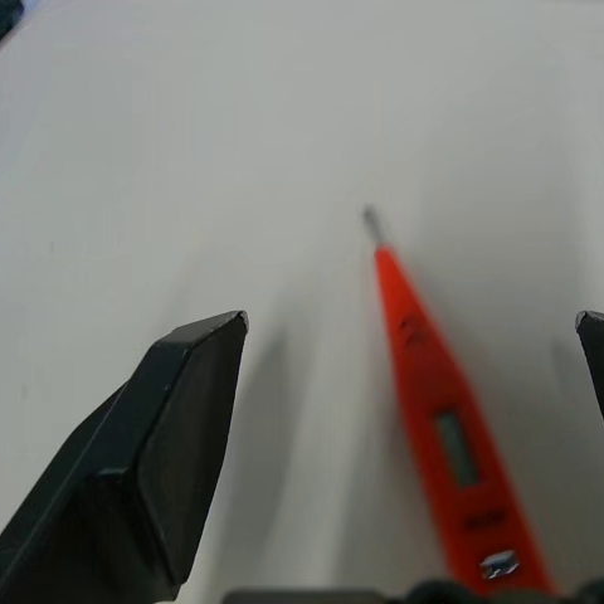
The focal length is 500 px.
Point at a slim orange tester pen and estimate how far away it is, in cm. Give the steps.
Pixel: (443, 428)
Edges: (403, 422), (473, 393)
Apparent size = √((473 - 403)² + (422 - 393)²) = 76 px
True size ≈ 1.7 cm
Distance from the camera = focal length × true size / apparent size = 500 × 1.7 / 76 = 11.2 cm
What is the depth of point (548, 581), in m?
0.09
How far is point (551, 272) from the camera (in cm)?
13.8
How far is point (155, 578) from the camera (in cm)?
6.6
